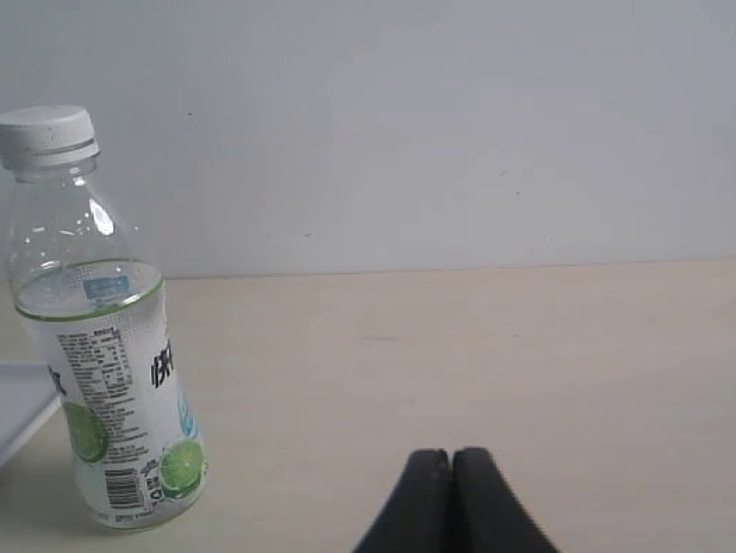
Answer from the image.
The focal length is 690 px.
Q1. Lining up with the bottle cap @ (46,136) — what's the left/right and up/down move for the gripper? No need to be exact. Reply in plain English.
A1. Needs 16 centimeters to the left and 4 centimeters up to point at the bottle cap @ (46,136).

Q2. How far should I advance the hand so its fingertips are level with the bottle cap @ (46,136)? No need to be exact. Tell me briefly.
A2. About 20 centimeters.

